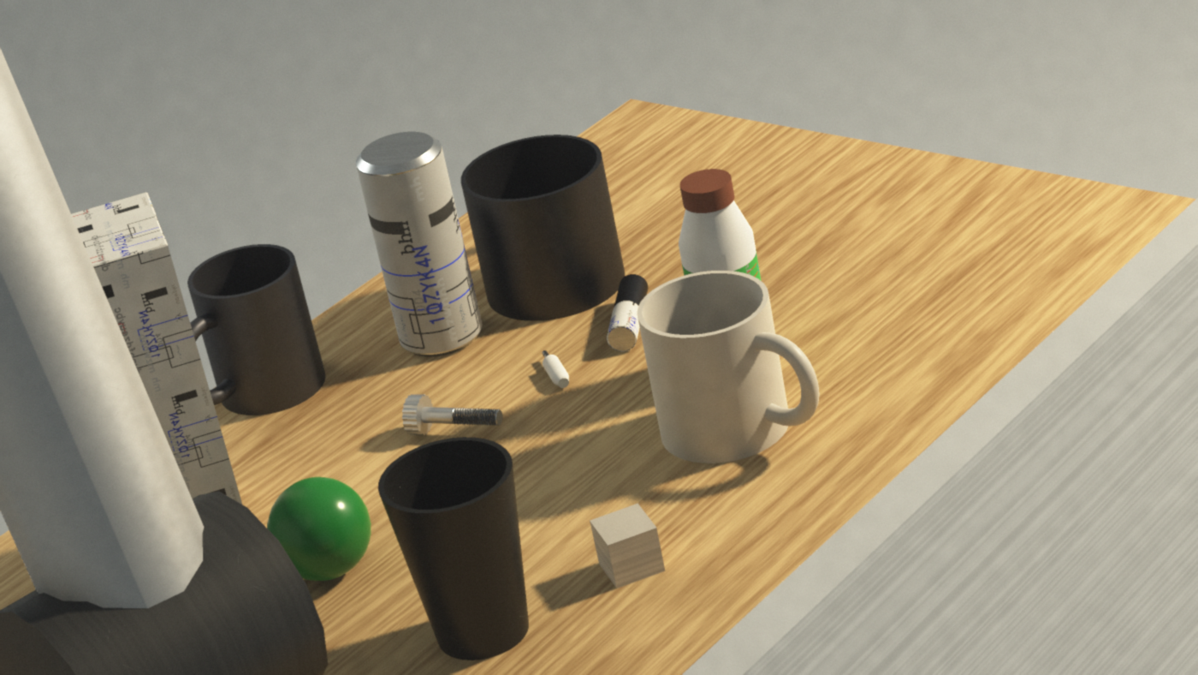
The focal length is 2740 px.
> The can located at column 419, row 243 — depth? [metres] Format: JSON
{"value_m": 1.66}
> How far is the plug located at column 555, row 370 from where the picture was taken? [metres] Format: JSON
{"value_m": 1.64}
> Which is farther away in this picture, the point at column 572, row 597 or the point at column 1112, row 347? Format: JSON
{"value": "point at column 572, row 597"}
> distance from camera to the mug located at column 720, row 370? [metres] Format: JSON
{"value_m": 1.51}
